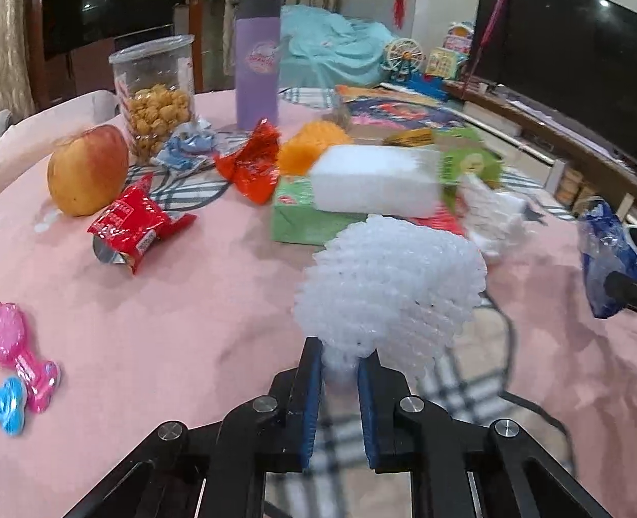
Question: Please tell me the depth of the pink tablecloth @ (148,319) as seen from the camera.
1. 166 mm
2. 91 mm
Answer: 1.

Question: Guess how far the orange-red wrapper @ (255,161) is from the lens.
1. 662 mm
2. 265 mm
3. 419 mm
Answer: 2.

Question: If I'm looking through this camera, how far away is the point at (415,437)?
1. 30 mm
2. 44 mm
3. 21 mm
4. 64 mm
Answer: 4.

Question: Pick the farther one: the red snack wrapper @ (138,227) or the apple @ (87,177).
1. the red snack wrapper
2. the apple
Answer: 2.

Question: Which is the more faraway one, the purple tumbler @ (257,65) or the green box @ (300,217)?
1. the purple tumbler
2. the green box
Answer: 1.

